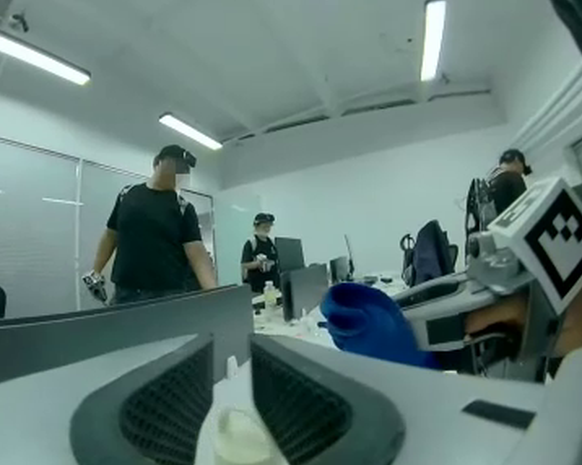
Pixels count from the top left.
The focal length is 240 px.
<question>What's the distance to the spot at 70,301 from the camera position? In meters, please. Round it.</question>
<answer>1.8 meters or so.</answer>
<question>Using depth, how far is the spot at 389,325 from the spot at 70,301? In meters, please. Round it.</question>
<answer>The distance is about 2.8 meters.</answer>
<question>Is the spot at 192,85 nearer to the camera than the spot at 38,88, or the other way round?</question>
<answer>The spot at 38,88 sits closer.</answer>
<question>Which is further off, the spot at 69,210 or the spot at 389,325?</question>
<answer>The spot at 69,210 is farther.</answer>
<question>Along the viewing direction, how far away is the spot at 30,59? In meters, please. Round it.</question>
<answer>Approximately 0.9 meters.</answer>
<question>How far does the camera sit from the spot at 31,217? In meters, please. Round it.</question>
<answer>It's roughly 1.5 meters from the lens.</answer>
